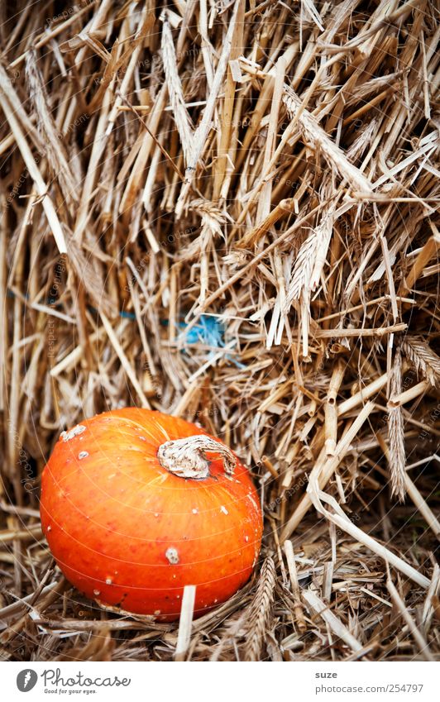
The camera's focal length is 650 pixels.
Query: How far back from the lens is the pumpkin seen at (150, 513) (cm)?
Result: 47.7
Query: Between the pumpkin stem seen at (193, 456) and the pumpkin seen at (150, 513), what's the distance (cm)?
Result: 5.9
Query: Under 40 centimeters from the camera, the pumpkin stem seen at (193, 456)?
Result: no
